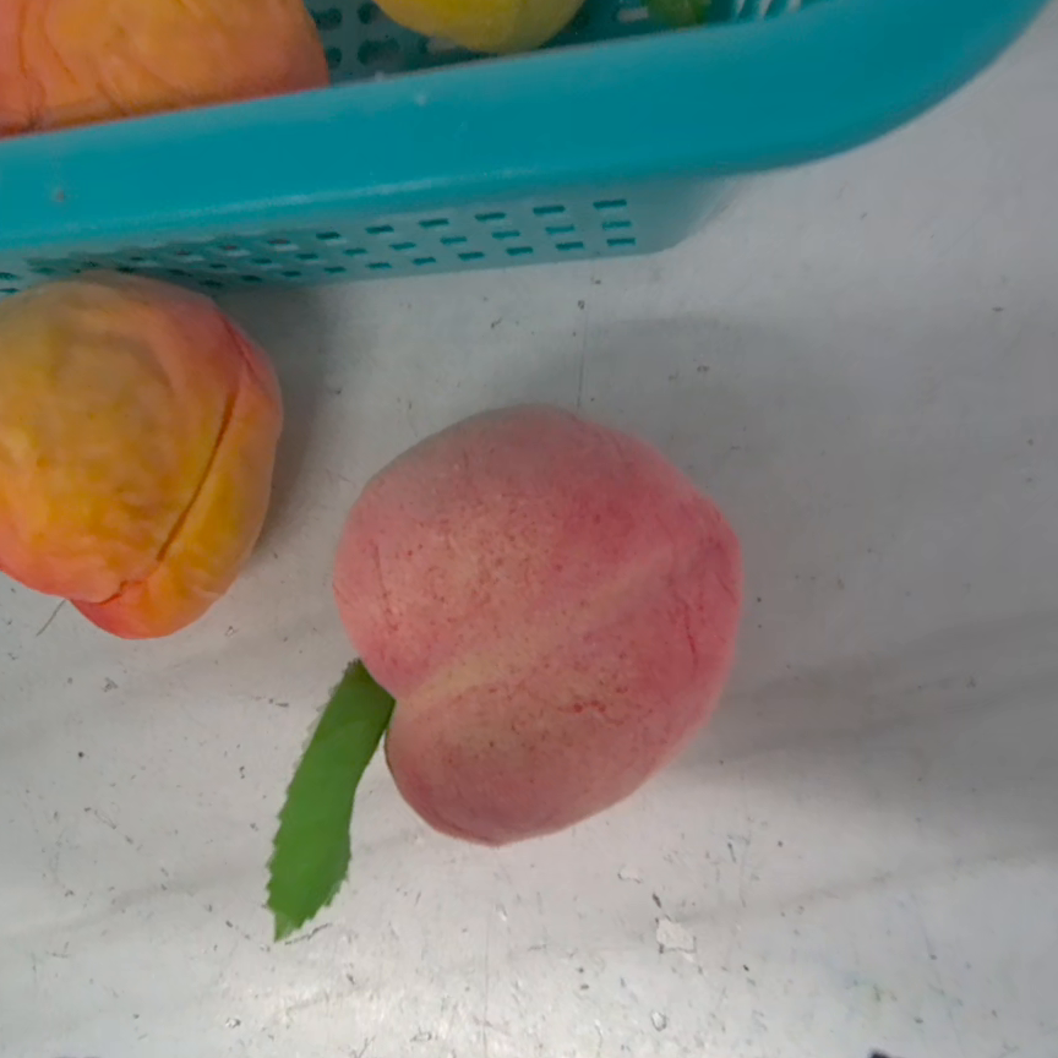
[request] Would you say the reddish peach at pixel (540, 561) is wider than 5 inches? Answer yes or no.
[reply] No.
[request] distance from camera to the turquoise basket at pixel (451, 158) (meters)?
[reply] About 0.091 meters.
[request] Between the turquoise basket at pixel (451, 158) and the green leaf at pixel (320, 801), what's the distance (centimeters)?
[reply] About 8.9 centimeters.
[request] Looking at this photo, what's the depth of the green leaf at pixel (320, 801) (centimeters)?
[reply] About 13.4 centimeters.
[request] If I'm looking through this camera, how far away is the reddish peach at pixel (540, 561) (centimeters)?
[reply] About 12.8 centimeters.
